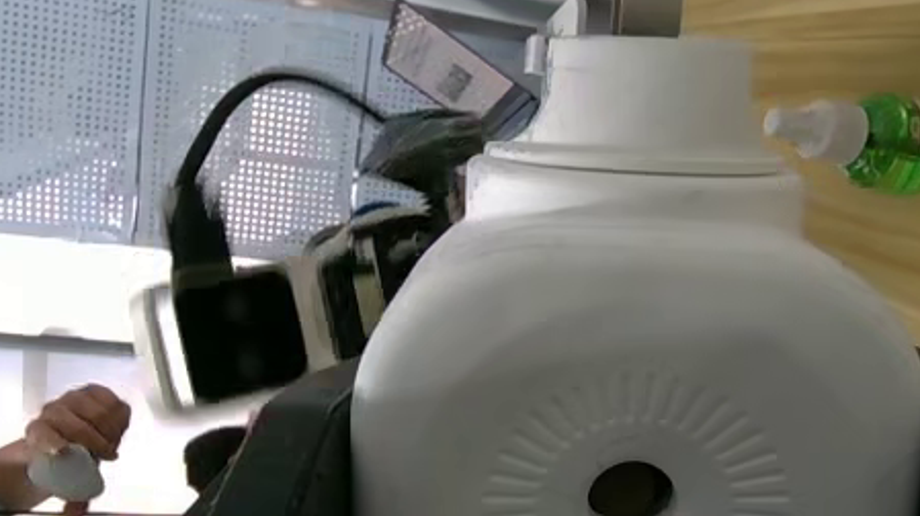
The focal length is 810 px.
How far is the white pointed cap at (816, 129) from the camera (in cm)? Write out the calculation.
Real span ≈ 2.4 cm
Endpoints: (816, 101), (816, 156)
Span in pixels = 156 − 101 = 55 px
Distance = focal length × real span / span in pixels = 810 × 2.4 / 55 = 35.3 cm
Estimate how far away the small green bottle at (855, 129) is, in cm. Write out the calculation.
Real span ≈ 3.3 cm
Endpoints: (847, 173), (862, 99)
Span in pixels = √((862 − 847)² + (173 − 99)²) = 76 px
Distance = focal length × real span / span in pixels = 810 × 3.3 / 76 = 35.2 cm
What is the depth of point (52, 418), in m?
0.838
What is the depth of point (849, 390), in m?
0.073
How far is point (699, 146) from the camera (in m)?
0.077
